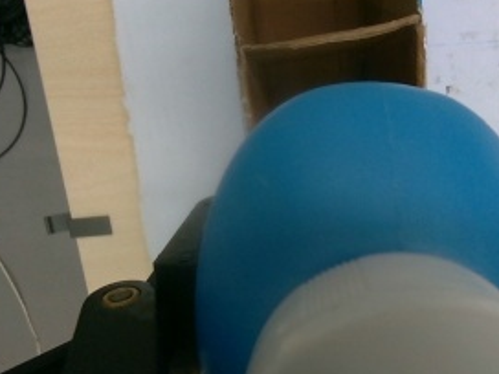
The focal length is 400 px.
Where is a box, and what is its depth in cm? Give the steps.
Pixel: (296, 48)
Edges: (238, 51), (422, 29)
Span in the image = √((422 - 238)² + (51 - 29)²) = 185 px
Physical span ≈ 9.9 cm
Depth = focal length × physical span / span in the image = 400 × 9.9 / 185 = 21.4 cm
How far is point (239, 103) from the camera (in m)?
0.394
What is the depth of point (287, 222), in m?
0.078
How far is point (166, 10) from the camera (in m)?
0.377
